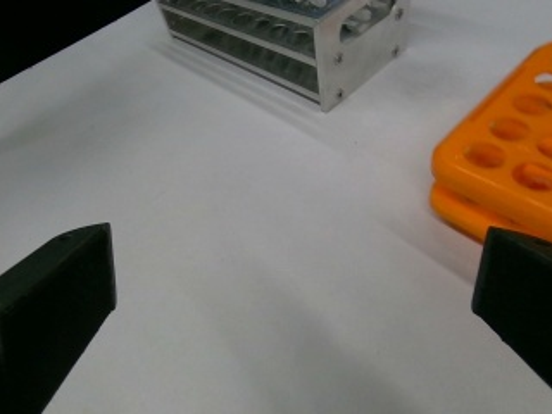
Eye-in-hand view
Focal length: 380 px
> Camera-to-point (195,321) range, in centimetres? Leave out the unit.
21.1
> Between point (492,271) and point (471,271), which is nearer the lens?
point (492,271)
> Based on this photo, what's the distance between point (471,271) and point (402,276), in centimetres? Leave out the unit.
3.5
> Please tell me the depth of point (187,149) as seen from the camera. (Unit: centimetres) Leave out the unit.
30.4
